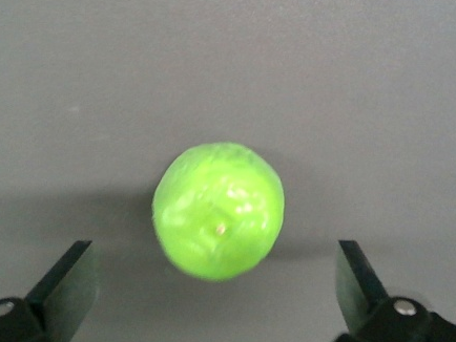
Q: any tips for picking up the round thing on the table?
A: Grip gently around its sides, it may roll.
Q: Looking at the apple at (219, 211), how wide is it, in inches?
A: 2.8 inches.
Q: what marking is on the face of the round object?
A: A small pale spot
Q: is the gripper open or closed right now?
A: The gripper is open, with its two fingers well apart.
